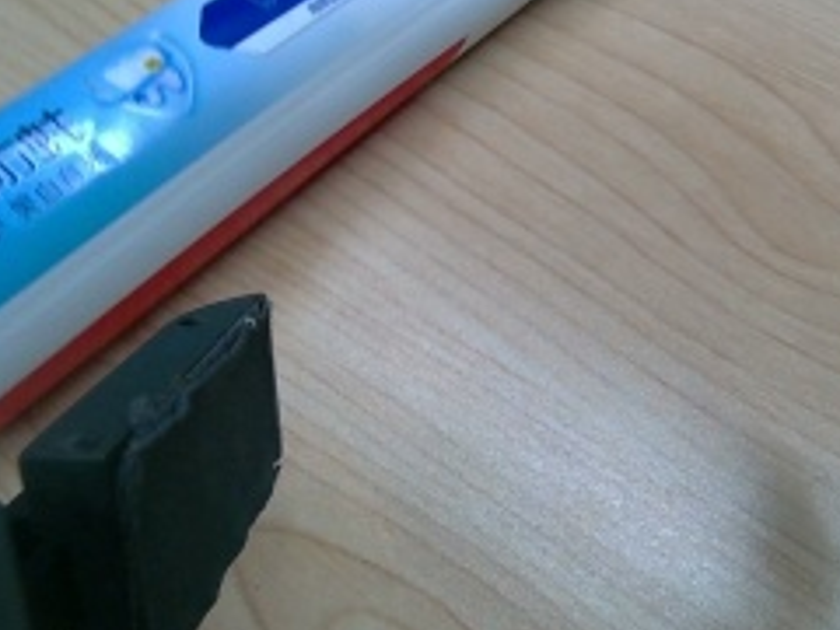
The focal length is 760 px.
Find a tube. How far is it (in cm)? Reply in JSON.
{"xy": [169, 134], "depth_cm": 11.9}
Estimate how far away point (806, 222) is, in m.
0.144
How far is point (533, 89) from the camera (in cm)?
16.2
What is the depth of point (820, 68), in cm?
16.4
